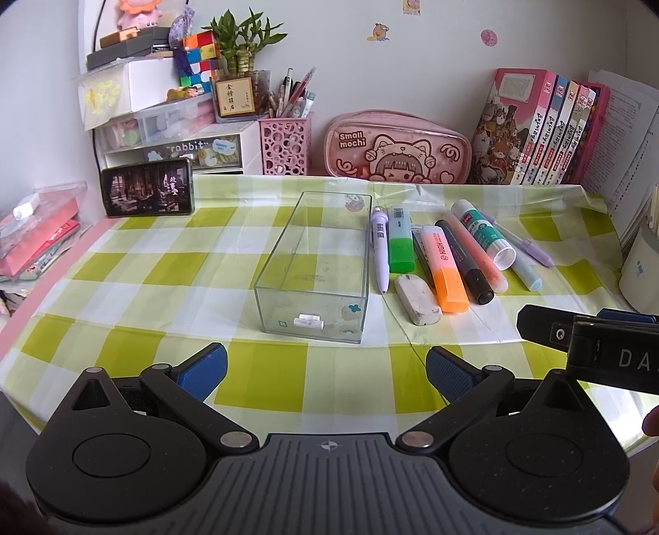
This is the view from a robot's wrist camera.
[request] Quick one: pixel (140, 403) nearer the lens than pixel (209, 114)?
[reply] yes
[request] Which is the closer of the two, pixel (306, 215) or pixel (232, 312)? Tell me briefly.
[reply] Pixel (232, 312) is in front.
[request] Distance of pixel (477, 47) from the lens? A rough figure will do. Tell me briefly.
[reply] I'd say 35 cm.
